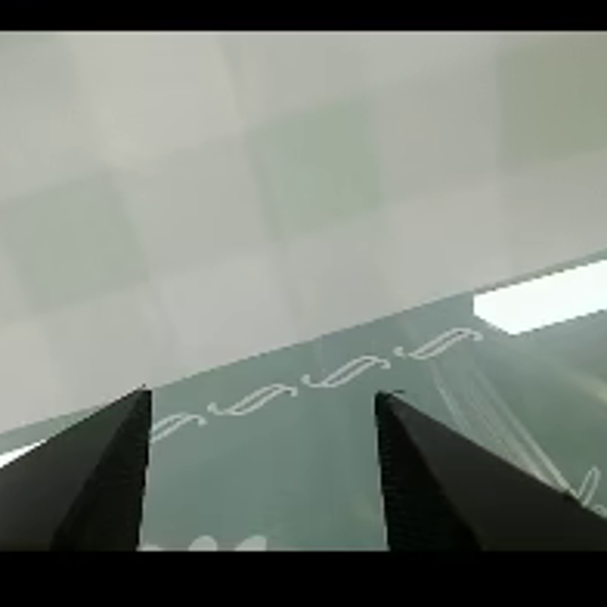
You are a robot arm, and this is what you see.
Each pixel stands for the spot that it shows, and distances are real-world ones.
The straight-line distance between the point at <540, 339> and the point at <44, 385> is 17.8cm.
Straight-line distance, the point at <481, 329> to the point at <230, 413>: 9.5cm.
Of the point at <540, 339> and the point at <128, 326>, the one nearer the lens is the point at <128, 326>.
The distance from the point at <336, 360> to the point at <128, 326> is 7.4cm.
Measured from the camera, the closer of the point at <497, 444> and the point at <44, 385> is the point at <44, 385>.
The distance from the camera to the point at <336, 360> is 26.5cm.
